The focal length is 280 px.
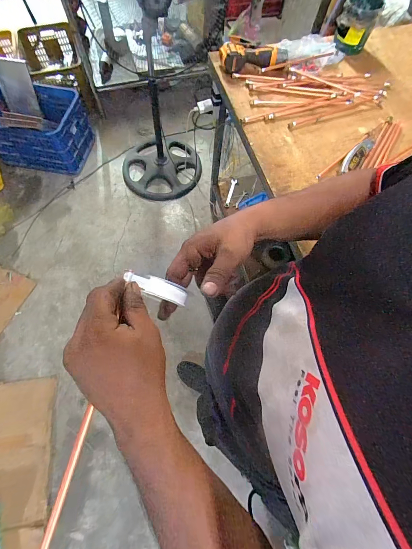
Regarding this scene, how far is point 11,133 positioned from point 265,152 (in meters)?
1.442

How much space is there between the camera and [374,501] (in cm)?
15.0

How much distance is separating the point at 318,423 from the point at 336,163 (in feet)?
2.357

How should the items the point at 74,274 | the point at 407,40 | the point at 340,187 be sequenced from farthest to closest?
the point at 74,274 > the point at 407,40 > the point at 340,187

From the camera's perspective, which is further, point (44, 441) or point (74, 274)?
point (74, 274)

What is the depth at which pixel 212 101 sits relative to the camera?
3.185ft

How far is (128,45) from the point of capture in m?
1.816

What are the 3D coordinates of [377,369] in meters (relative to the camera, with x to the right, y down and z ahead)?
(0.169, 0.090, 0.294)

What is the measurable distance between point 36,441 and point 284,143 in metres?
1.438

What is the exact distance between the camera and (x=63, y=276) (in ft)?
4.587

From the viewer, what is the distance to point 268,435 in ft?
0.767

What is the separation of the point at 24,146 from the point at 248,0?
1.560 meters

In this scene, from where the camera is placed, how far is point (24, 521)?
3.552 feet

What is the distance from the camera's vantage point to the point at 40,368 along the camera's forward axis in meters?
1.253

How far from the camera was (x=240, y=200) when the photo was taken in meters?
1.368

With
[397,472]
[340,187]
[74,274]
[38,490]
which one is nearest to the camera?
[397,472]

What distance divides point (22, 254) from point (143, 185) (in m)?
0.735

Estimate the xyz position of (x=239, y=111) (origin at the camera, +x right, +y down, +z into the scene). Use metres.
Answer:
(0.097, -0.488, 0.792)

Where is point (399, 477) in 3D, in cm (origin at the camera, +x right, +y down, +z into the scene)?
(14.3, 14.9, 22.8)

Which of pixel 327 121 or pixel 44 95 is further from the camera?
pixel 44 95

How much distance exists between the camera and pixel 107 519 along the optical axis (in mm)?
1147

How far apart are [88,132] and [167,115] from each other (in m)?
0.502

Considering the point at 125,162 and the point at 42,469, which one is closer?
the point at 42,469
